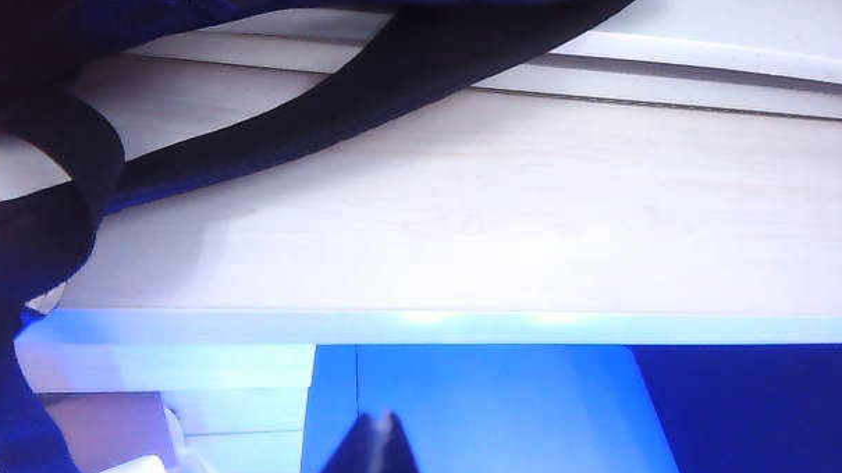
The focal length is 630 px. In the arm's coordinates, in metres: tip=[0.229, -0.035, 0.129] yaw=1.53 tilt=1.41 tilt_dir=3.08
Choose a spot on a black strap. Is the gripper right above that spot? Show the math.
Black strap: pixel (333, 106)
Going straight down, the gripper lands: below the picture
Gap right in the picture ~ -0.033 m
Gap up in the picture ~ 0.211 m
Picture right, in the arm's axes = (cos(yaw), sin(yaw)) = (cos(1.53), sin(1.53)) = (0.041, 0.999)
Picture up, in the arm's axes = (-sin(yaw), cos(yaw)) = (-0.999, 0.041)
Move = gap right * picture right + gap up * picture up = -0.033 * (0.041, 0.999) + 0.211 * (-0.999, 0.041) = (-0.212, -0.024) m
Target = tip + move = (0.229, -0.035) + (-0.212, -0.024) = (0.017, -0.059) m
Distance to move = sqrt((-0.212)**2 + (-0.024)**2) = 0.213 m
Lined up (within 0.02 m)? 0.213 >= 0.02, so no
